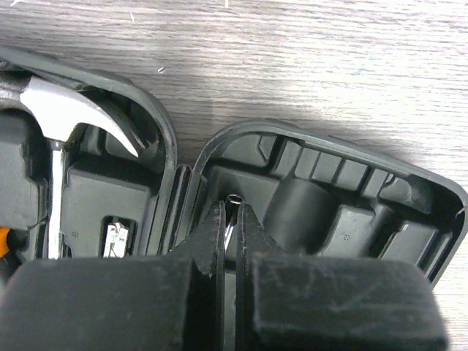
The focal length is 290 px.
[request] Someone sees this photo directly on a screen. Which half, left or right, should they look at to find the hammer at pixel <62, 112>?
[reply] Left
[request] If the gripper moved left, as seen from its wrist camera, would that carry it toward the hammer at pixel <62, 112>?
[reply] Yes
